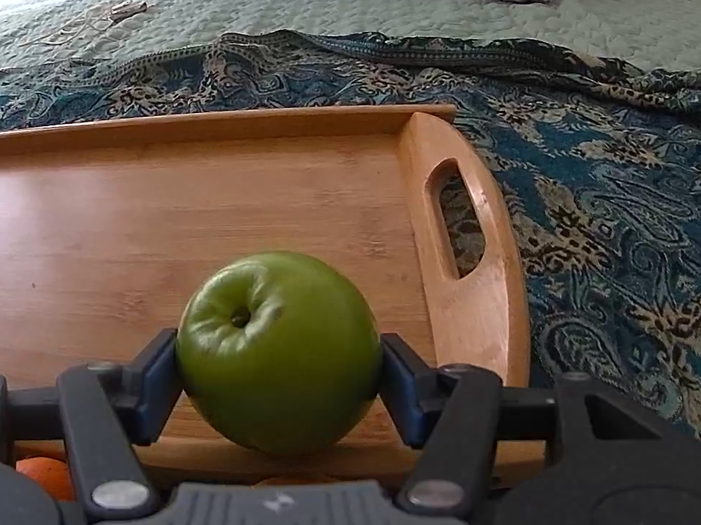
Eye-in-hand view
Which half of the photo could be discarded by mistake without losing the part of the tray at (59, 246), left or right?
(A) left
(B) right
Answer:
B
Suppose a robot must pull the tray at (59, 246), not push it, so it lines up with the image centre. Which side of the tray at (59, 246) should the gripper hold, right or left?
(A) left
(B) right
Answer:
B
